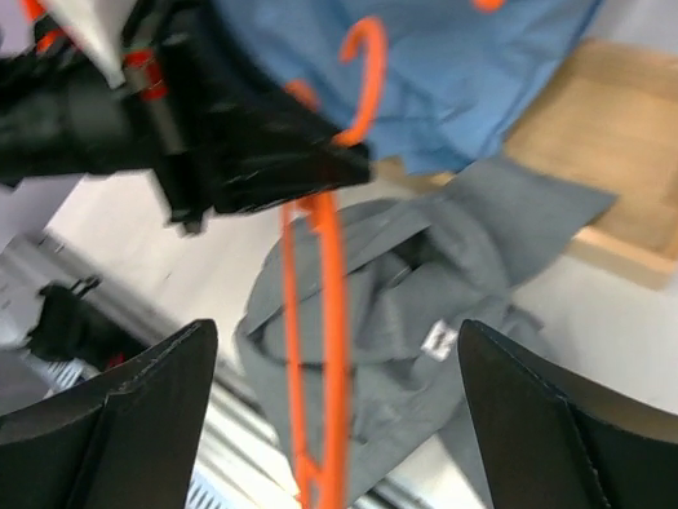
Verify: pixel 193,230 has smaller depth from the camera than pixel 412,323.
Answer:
Yes.
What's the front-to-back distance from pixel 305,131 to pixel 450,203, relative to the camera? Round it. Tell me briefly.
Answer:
Pixel 450,203 is farther by 0.25 m.
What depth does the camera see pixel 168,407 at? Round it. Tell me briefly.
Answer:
Looks like 0.11 m.
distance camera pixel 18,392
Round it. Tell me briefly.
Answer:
I'd say 0.71 m.
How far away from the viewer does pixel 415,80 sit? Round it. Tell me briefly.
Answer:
0.51 m or so.
